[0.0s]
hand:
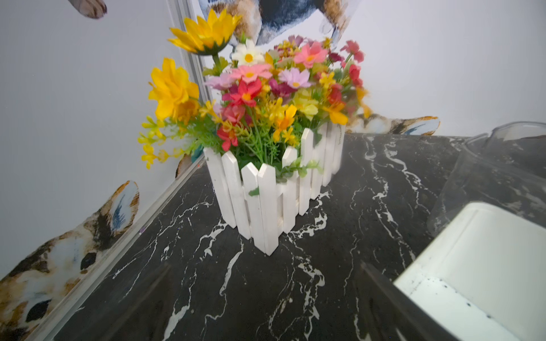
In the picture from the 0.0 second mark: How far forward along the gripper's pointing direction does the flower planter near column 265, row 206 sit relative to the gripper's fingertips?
0.087 metres

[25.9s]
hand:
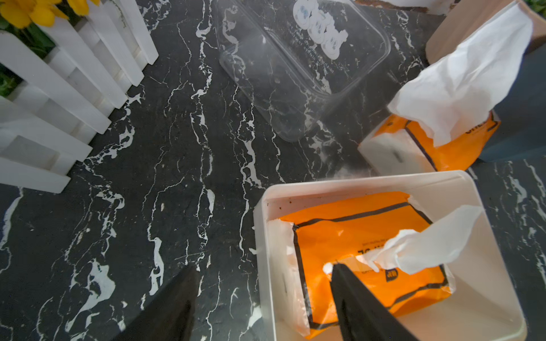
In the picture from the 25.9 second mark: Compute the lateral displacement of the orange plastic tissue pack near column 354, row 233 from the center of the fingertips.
right by 0.076 metres

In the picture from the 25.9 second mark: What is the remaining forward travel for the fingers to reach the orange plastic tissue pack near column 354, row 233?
0.062 metres

